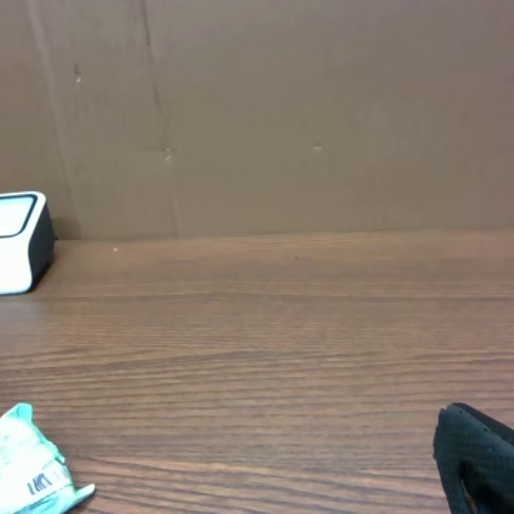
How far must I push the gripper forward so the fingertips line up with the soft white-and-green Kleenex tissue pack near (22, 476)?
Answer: Approx. 124 mm
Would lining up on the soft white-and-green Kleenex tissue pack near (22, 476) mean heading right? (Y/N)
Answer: N
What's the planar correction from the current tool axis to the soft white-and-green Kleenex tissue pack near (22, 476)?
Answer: Left: 117 mm and down: 165 mm
